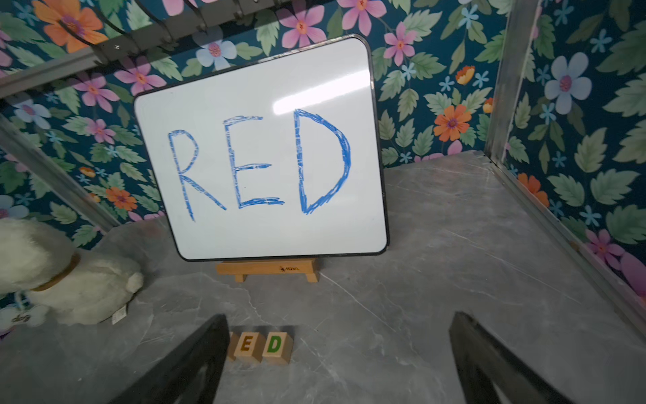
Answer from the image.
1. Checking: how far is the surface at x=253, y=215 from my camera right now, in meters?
0.387 m.
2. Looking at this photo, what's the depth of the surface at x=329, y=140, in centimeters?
32.1 cm.
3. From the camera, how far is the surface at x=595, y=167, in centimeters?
34.5 cm.
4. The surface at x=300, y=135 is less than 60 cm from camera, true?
Yes.
